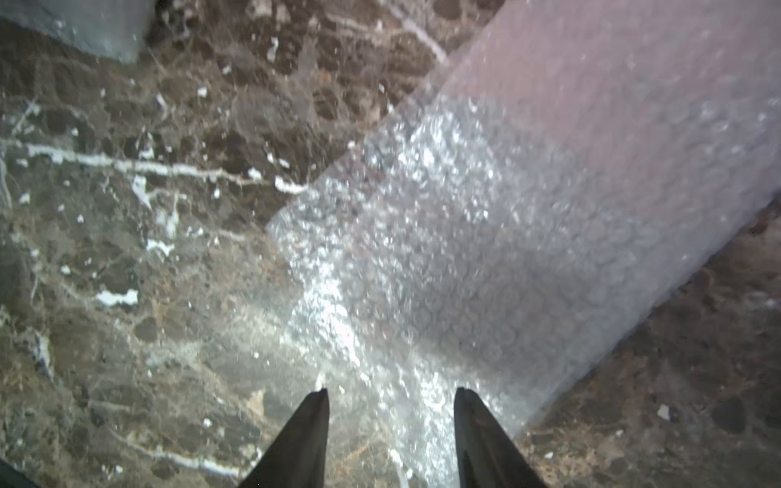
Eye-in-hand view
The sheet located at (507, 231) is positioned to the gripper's right.
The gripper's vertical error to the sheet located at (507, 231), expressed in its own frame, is 30 mm up.
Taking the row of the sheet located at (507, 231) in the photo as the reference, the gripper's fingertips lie below it.
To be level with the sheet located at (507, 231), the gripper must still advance 75 mm.
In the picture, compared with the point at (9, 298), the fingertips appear lower.
